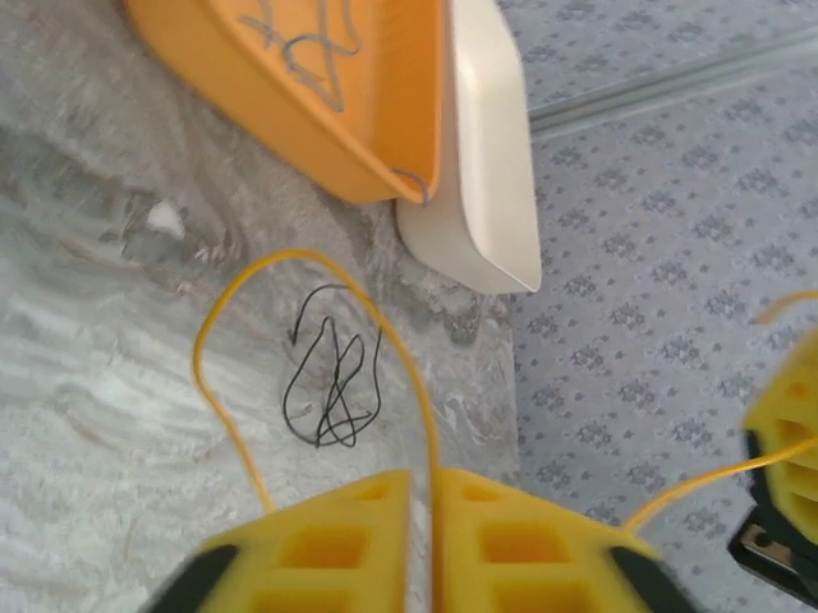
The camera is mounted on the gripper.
### What is the two-direction offset between the gripper axis and the shallow orange plastic tray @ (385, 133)?
3.2 centimetres left, 2.1 centimetres up

### How far must the jaws travel forward to reach the level of the shallow orange plastic tray?
38.5 centimetres

